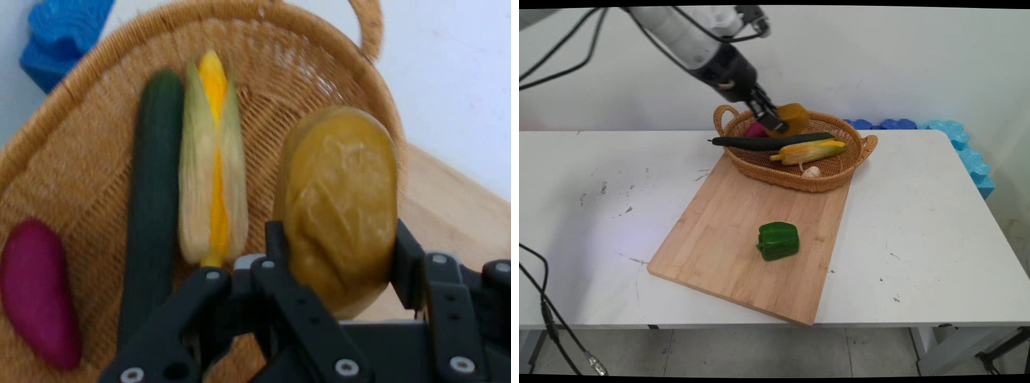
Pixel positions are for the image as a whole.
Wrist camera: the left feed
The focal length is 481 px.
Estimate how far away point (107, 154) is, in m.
0.417
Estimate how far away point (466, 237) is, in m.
0.393
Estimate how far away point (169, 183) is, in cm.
37.0
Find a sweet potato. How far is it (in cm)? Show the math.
Location: (36, 291)
Endpoints: (22, 221), (49, 363)
Span in the image = √((49 - 22)² + (363 - 221)²) = 145 px
Real span ≈ 10.9 cm
Distance = focal length × real span / span in the image = 481 × 10.9 / 145 = 36.2 cm
